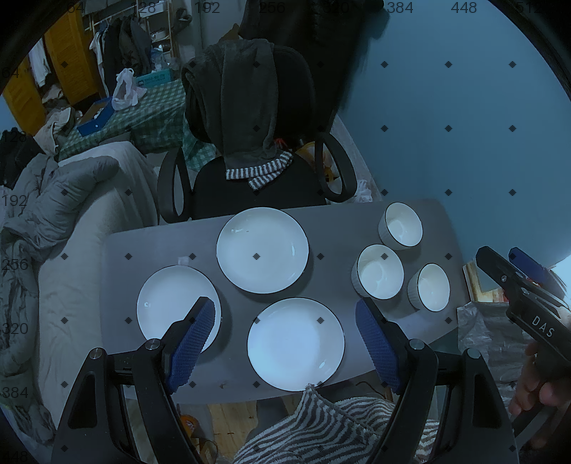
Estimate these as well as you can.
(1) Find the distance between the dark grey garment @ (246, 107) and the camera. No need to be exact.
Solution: 0.64 m
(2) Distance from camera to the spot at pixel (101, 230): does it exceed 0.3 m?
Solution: yep
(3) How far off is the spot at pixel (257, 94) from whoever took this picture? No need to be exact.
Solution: 0.61 m
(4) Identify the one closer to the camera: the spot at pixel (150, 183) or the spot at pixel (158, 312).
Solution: the spot at pixel (158, 312)
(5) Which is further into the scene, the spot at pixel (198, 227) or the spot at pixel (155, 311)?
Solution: the spot at pixel (198, 227)
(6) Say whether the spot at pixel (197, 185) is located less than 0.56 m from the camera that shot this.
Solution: nope
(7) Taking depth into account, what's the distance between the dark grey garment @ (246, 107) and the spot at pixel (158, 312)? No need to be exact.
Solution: 0.67 m
